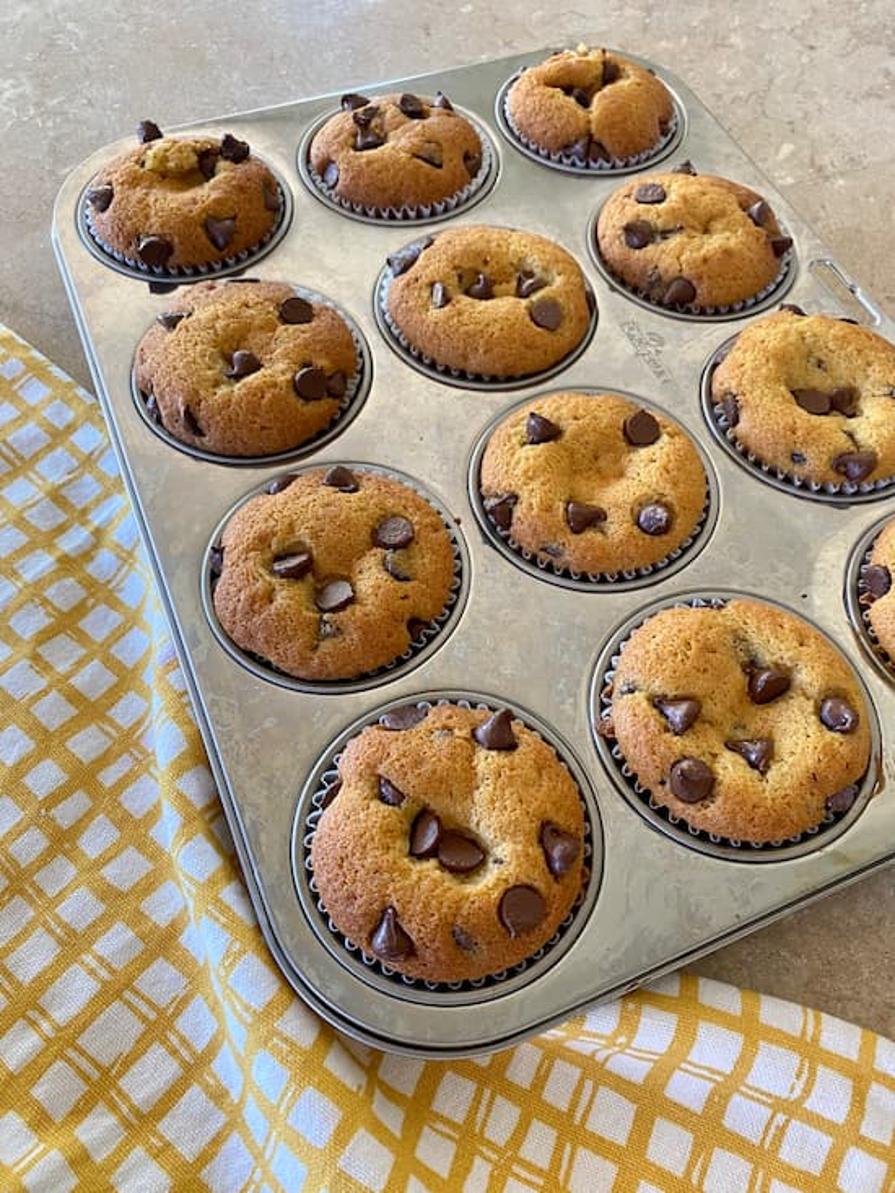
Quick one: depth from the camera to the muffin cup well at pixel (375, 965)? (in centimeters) 37.0 centimeters
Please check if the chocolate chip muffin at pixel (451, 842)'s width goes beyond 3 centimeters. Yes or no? yes
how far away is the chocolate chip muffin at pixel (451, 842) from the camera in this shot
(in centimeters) 37.6 centimeters
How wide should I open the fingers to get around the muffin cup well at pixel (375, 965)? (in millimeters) 70 millimeters
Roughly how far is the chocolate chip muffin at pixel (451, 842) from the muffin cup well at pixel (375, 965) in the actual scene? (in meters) 0.032 meters
